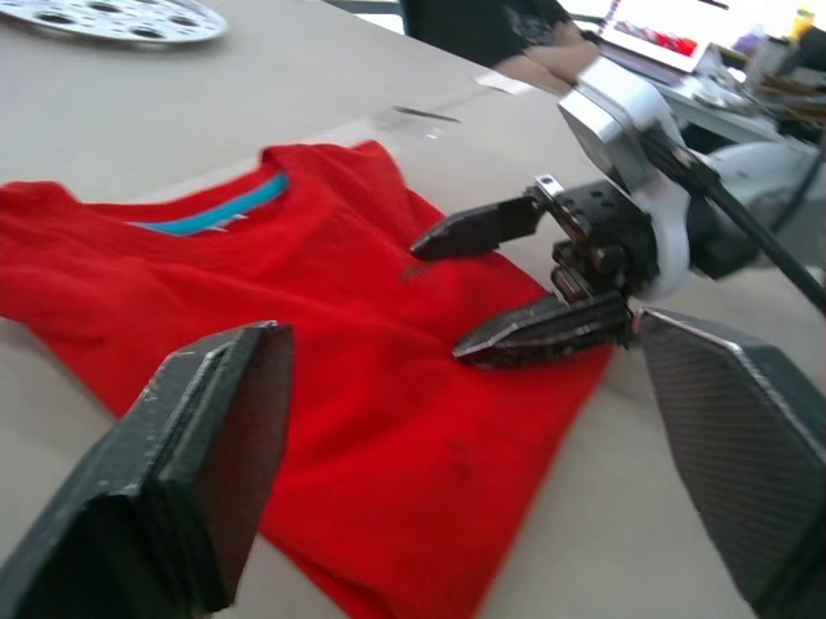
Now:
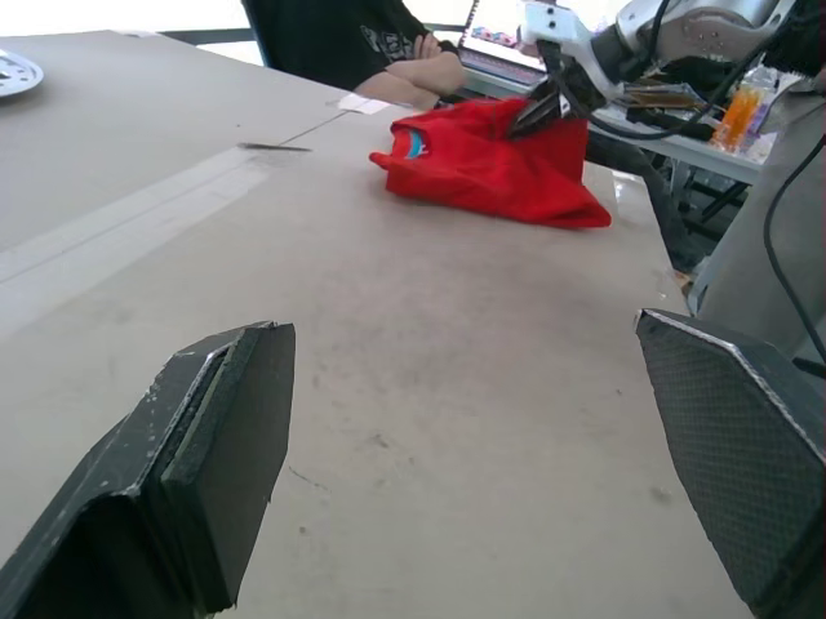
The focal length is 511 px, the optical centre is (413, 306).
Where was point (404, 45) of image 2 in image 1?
[544, 30]
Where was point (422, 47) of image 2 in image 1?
[562, 34]
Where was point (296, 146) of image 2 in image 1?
[447, 116]
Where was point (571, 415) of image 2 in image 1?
hidden
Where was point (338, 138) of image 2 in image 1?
[485, 114]
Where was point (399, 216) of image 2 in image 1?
hidden
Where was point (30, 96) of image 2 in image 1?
[211, 44]
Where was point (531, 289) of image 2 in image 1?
[682, 288]
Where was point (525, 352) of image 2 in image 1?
hidden
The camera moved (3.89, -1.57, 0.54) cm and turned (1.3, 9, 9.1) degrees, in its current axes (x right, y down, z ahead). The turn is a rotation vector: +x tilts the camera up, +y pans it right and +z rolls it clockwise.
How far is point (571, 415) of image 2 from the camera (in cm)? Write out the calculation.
Same point in image 1: hidden, so can't triangulate
Depth by eye ≈ 25.6 cm
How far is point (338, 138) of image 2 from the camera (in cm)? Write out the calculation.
Same point in image 1: (485, 114)
Lens distortion: small
With the camera's turn undone = (485, 114) rotated by (-1.3, -9, -9.1) degrees = (374, 126)
Disparity in x = 374 - 338 = 36 px
Pixels from centre = 374 - 413 = -39 px
Depth = (focal length · move right - pixels from centre · move ahead) / disparity = (511 · 3.89 - (-39) · 0.54) / 36 = (1987.79 - (-21.06)) / 36 = 2008.85 / 36 = 55.8 cm
